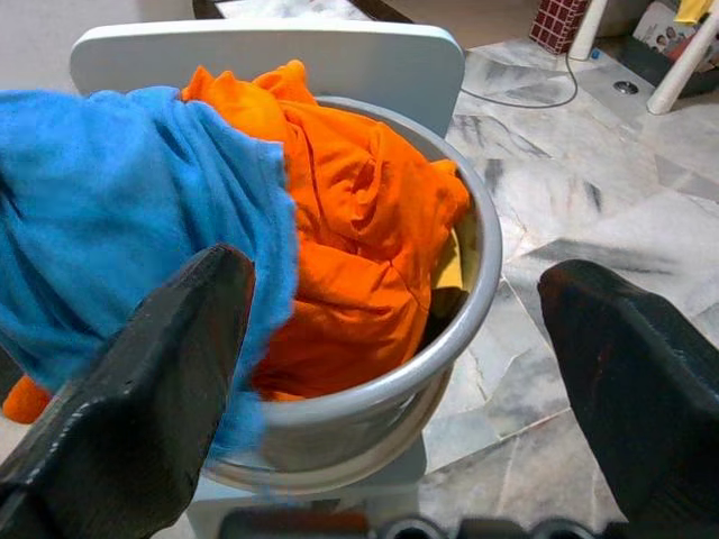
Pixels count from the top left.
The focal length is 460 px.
In camera coordinates, the spot at pixel 285,37 has a depth of 42.3 cm.
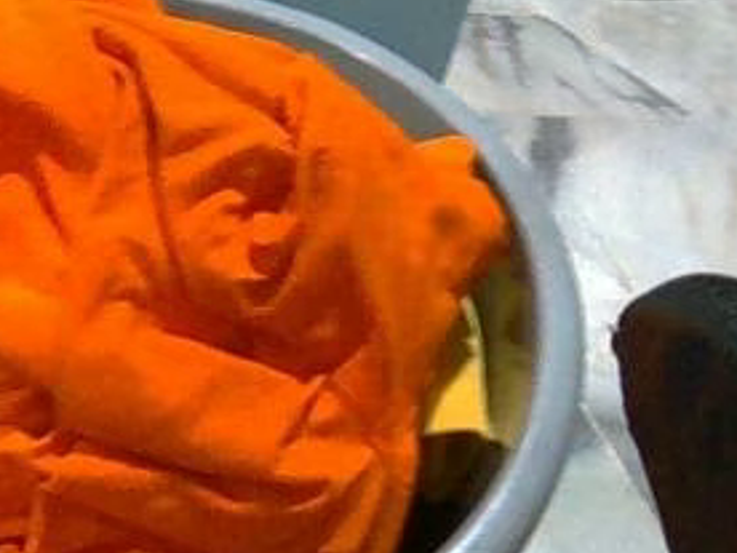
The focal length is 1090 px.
In camera coordinates, the spot at pixel 284,268 has a depth of 30.1 cm.
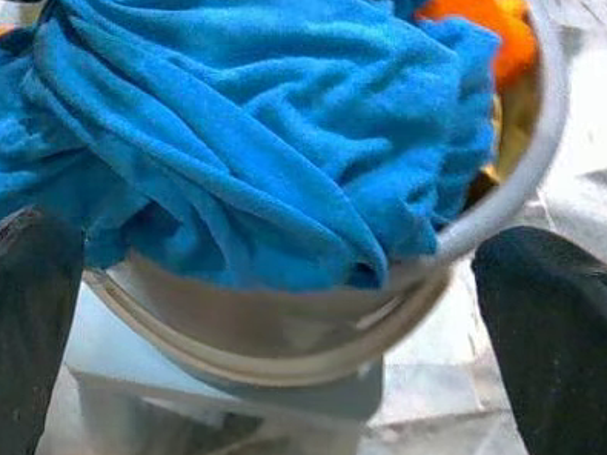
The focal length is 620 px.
In camera coordinates, the spot at pixel 139,421 has a depth of 78.9 cm.
